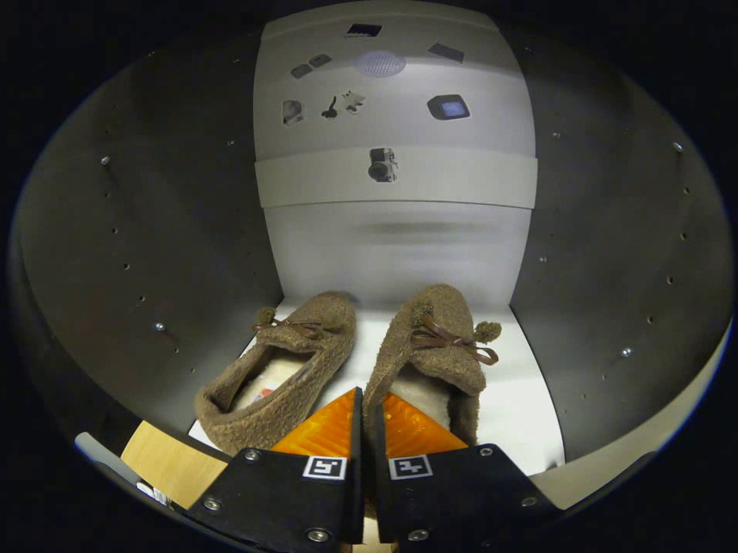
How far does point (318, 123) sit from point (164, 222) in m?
0.21

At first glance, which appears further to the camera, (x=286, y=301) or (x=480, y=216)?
(x=286, y=301)

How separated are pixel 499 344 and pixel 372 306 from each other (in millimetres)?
175

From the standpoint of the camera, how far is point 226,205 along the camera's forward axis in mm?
234

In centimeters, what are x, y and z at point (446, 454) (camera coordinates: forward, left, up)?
(6.1, -2.6, -6.8)

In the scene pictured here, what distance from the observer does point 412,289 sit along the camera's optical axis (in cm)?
32.8

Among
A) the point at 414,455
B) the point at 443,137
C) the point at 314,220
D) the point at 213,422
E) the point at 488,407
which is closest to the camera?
the point at 414,455

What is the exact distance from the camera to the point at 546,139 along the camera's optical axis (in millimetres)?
176

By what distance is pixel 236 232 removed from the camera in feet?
0.84

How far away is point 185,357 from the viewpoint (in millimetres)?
175

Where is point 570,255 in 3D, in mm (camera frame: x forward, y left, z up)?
(174, -183, 25)

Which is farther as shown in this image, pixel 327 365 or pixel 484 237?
pixel 484 237

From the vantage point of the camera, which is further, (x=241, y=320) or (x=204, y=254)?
(x=241, y=320)

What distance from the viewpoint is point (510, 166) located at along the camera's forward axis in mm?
227

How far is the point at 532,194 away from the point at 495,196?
49mm

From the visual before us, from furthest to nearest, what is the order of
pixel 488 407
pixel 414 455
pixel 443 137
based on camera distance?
pixel 443 137 > pixel 488 407 > pixel 414 455

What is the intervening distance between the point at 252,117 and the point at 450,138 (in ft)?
0.81

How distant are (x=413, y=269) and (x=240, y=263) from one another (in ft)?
0.70

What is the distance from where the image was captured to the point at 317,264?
33.5 cm

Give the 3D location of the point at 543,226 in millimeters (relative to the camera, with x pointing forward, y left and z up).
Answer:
(225, -192, 66)

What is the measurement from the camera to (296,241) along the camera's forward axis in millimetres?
322

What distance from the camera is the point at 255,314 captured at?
0.30 m

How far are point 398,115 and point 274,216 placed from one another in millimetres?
211
